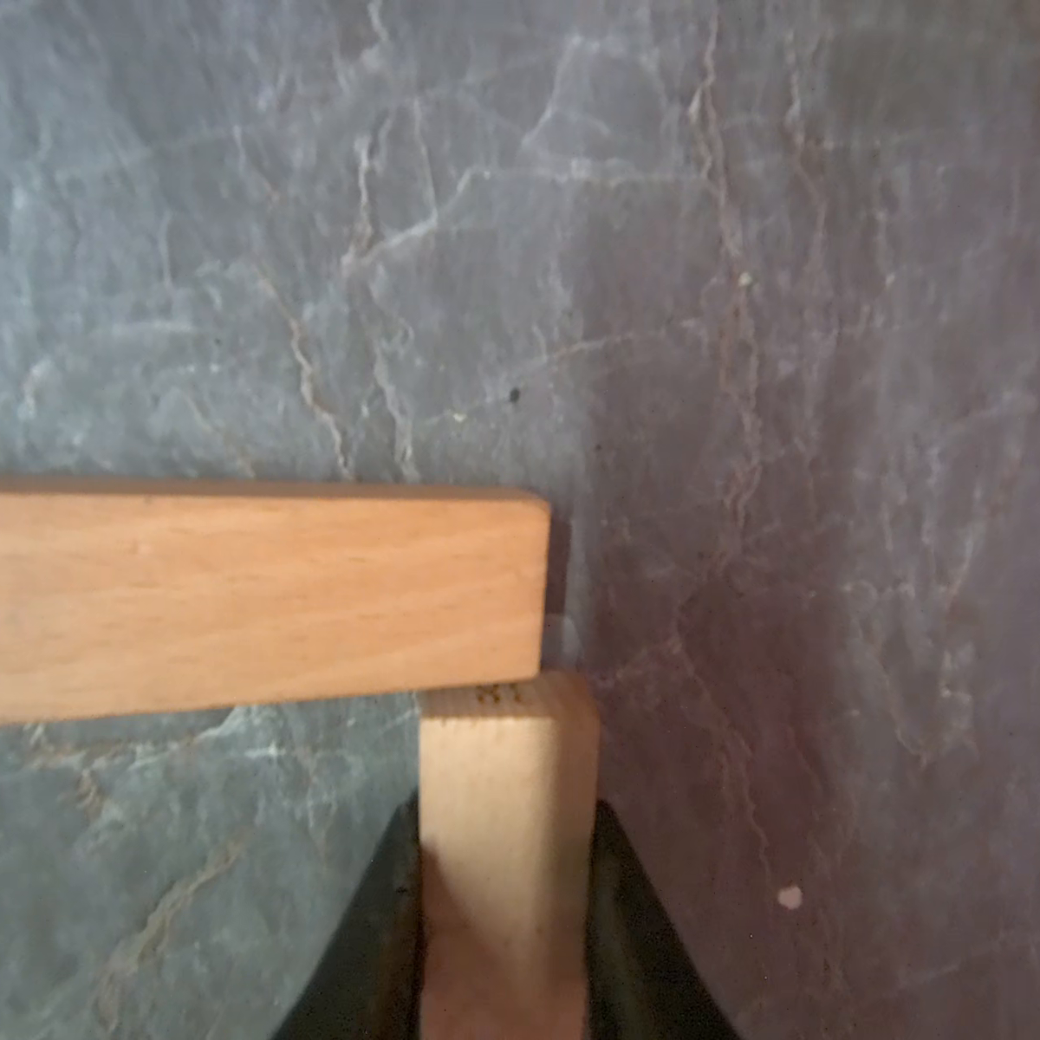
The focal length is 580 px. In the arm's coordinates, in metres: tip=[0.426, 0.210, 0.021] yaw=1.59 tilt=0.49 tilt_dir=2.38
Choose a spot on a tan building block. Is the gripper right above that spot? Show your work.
Tan building block: pixel (506, 757)
Spot straight below the gripper: (498, 841)
Gap right in the picture ≈ -0.003 m
Gap up in the picture ≈ 0.019 m
Picture right, in the arm's axes = (cos(yaw), sin(yaw)) = (cos(1.59), sin(1.59)) = (-0.019, 1.000)
Picture up, in the arm's axes = (-sin(yaw), cos(yaw)) = (-1.000, -0.019)
Move = gap right * picture right + gap up * picture up = -0.003 * (-0.019, 1.000) + 0.019 * (-1.000, -0.019) = (-0.019, -0.003) m
Target = tip + move = (0.426, 0.210) + (-0.019, -0.003) = (0.407, 0.207) m
Distance to move = sqrt((-0.019)^2 + (-0.003)^2) = 0.019 m
Lined up (within 0.02 m)? 0.019 < 0.02, so yes
